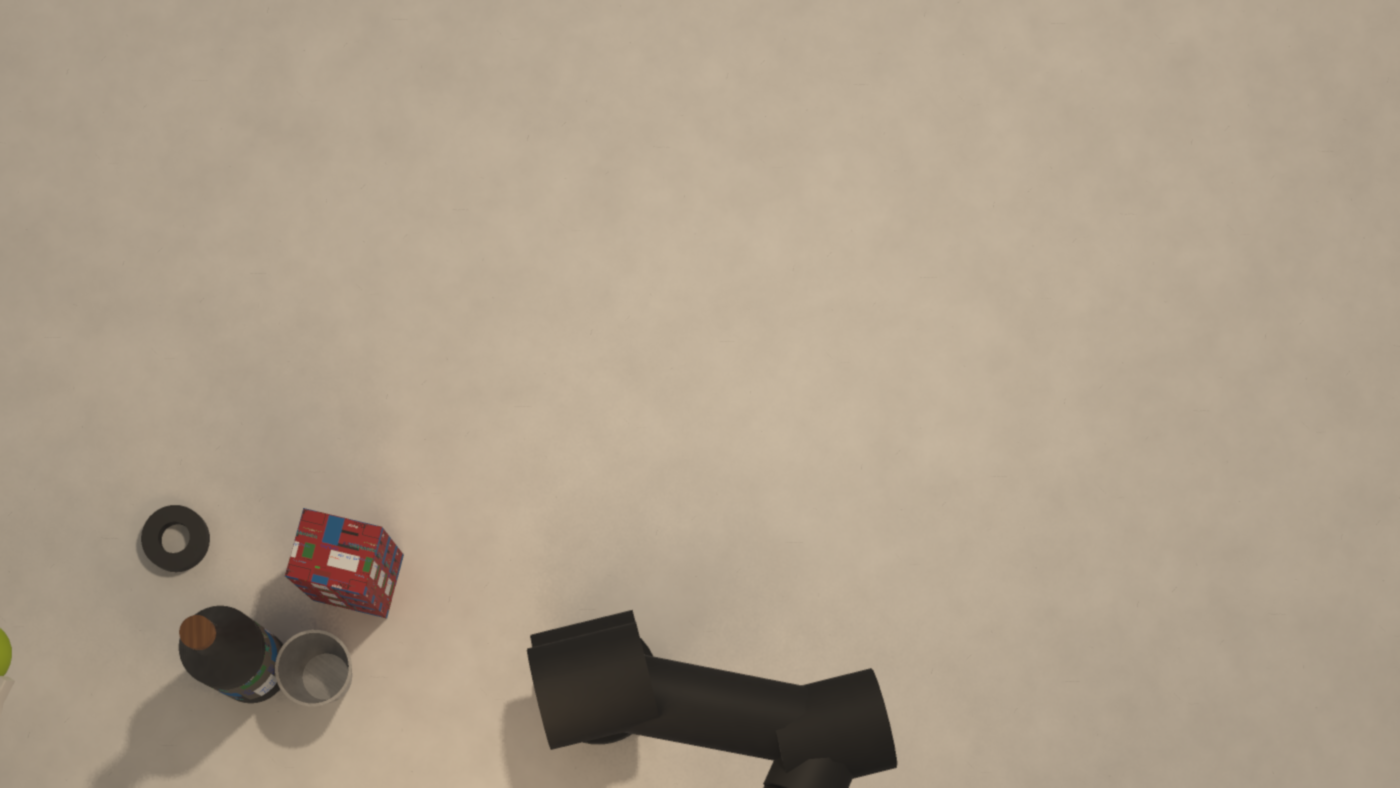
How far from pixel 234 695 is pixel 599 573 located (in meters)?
0.386

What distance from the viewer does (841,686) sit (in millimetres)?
2373

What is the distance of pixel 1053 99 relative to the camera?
9.130 ft

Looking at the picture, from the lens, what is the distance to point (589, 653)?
2.321 metres

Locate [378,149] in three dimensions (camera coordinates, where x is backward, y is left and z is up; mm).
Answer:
(-2773, 338, 257)

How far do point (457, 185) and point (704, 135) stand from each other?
265 millimetres

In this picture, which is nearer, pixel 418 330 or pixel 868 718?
pixel 868 718

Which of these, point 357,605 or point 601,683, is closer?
point 601,683

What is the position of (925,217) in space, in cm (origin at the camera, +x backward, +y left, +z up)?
(-275.7, -23.6, 18.5)

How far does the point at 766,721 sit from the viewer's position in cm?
234.7

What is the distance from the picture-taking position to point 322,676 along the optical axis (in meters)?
2.656

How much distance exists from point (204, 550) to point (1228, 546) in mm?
1042

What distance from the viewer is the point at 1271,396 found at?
271.7cm

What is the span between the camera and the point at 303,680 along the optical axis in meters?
2.655

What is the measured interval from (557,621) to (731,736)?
0.375 m

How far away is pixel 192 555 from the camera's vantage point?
266.6 cm
